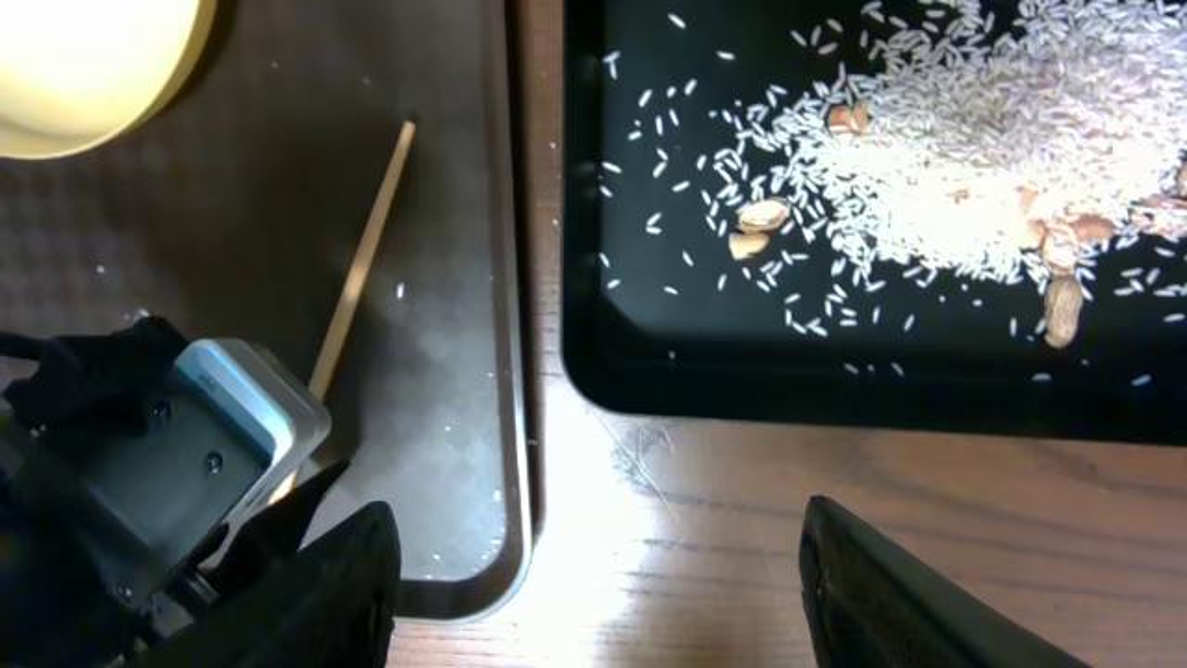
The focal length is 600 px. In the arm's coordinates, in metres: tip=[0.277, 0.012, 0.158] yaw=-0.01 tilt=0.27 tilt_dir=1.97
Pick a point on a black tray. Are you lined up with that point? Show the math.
Black tray: at (694, 353)
Spot straight below the gripper: (633, 342)
Offset right in the image ≈ 0.026 m
Offset up in the image ≈ -0.004 m
Image right, in the arm's axes = (cos(yaw), sin(yaw)) = (cos(-0.01), sin(-0.01)) = (1.000, -0.010)
Image up, in the arm's axes = (-sin(yaw), cos(yaw)) = (0.010, 1.000)
Move = offset right × image right + offset up × image up = 0.026 × (1.000, -0.010) + (-0.004) × (0.010, 1.000) = (0.026, -0.004) m
New position = tip + move = (0.277, 0.012) + (0.026, -0.004) = (0.303, 0.008) m
Distance to move = √(0.026² + (-0.004)²) = 0.026 m
Lined up (within 0.02 m)? 0.026 ≥ 0.02, so no
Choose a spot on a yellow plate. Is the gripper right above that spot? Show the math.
Yellow plate: at (97, 54)
Spot straight below the gripper: (633, 342)
Offset right in the image ≈ -0.234 m
Offset up in the image ≈ 0.124 m
Image right, in the arm's axes = (cos(yaw), sin(yaw)) = (cos(-0.01), sin(-0.01)) = (1.000, -0.010)
Image up, in the arm's axes = (-sin(yaw), cos(yaw)) = (0.010, 1.000)
Move = offset right × image right + offset up × image up = -0.234 × (1.000, -0.010) + 0.124 × (0.010, 1.000) = (-0.233, 0.126) m
New position = tip + move = (0.277, 0.012) + (-0.233, 0.126) = (0.044, 0.138) m
Distance to move = √((-0.233)² + 0.126²) = 0.265 m
Lined up (within 0.02 m)? 0.265 ≥ 0.02, so no
